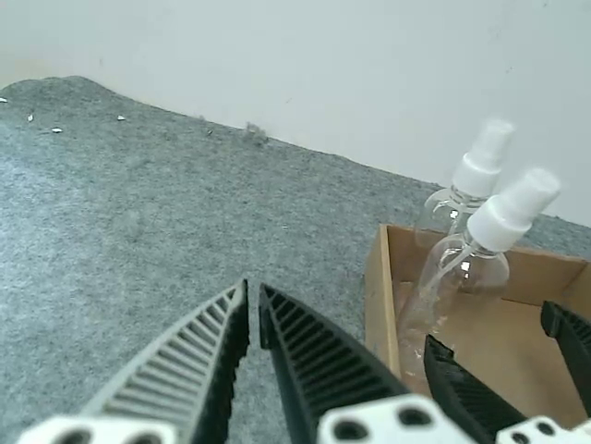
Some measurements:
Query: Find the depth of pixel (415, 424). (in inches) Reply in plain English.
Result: The camera sees pixel (415, 424) at a depth of 2.9 inches.
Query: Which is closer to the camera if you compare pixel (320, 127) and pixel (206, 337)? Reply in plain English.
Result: Of pixel (320, 127) and pixel (206, 337), the lower depth value goes to pixel (206, 337).
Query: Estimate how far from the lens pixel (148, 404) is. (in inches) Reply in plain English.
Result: Pixel (148, 404) has a depth from the camera of 3.4 inches.
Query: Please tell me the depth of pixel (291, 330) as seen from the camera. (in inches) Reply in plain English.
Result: The distance from the camera to pixel (291, 330) comes out to 4.3 inches.
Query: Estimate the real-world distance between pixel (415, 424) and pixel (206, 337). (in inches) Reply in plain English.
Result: In the real scene, pixel (415, 424) and pixel (206, 337) are separated by 2.1 inches, point to point.
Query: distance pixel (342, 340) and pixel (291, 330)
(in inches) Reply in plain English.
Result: The direct distance between pixel (342, 340) and pixel (291, 330) works out to 0.6 inches.
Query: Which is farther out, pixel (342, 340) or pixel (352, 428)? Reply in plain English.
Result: Of pixel (342, 340) and pixel (352, 428), the one with the larger depth is pixel (342, 340).
